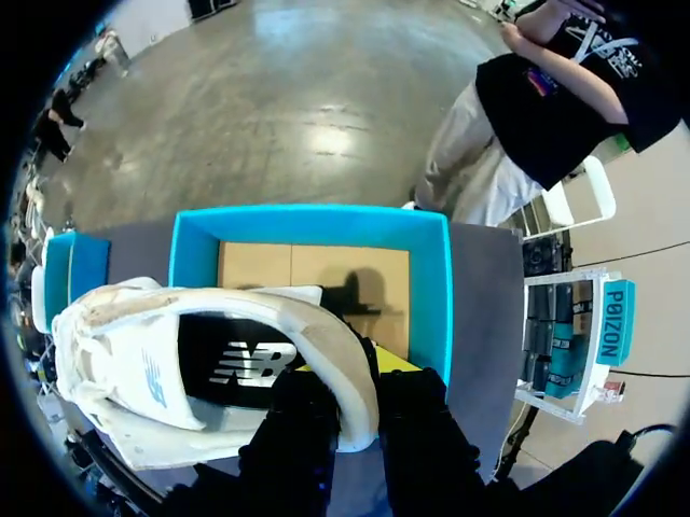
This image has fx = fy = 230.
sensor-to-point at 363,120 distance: 1334 mm
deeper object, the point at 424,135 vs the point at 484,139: the point at 424,135
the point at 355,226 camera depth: 311 mm
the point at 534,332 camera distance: 1076 mm
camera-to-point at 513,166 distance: 460 mm
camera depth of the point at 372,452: 357 mm
